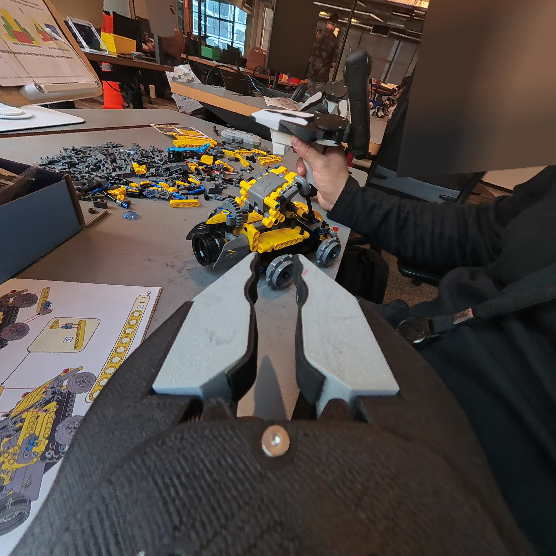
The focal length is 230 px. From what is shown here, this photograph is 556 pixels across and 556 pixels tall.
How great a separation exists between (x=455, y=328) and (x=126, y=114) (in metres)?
0.91

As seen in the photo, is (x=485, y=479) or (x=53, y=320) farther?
(x=53, y=320)

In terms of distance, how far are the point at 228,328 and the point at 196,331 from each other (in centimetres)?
1.1

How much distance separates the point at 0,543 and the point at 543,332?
0.30 m

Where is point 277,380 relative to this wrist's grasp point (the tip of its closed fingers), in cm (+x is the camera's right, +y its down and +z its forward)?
(0.0, 9.1, 2.0)

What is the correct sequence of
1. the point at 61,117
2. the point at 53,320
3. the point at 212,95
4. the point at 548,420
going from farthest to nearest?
the point at 212,95
the point at 61,117
the point at 53,320
the point at 548,420

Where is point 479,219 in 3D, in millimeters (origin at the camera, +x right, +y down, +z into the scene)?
(294, -85, 341)

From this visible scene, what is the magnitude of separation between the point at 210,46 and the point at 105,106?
2803mm

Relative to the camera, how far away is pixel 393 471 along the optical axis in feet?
0.15

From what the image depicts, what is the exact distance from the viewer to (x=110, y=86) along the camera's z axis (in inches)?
108.42

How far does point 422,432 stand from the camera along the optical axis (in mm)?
55

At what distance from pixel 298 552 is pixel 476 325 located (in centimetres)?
22.3

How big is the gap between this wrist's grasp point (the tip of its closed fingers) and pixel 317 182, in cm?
27.8

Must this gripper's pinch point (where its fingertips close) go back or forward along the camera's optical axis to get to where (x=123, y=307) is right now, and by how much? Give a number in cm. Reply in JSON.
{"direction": "forward", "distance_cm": 3.8}

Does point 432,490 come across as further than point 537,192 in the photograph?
No

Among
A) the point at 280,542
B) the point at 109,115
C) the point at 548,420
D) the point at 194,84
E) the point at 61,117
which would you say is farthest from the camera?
the point at 194,84

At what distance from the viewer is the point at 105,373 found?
0.488 ft

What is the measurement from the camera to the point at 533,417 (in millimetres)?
143

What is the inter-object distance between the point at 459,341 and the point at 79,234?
1.237 ft

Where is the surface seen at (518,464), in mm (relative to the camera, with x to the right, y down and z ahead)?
(145, 113, 141)

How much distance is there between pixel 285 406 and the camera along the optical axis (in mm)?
160

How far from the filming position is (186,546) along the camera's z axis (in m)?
0.04

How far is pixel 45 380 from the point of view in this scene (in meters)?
0.14

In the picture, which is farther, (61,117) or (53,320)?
(61,117)

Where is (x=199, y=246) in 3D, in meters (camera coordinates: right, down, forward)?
(-0.077, -0.031, 0.229)

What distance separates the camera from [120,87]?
2561 millimetres

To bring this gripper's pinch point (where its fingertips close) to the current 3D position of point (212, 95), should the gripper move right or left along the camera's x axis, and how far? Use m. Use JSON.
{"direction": "left", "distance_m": 0.219}
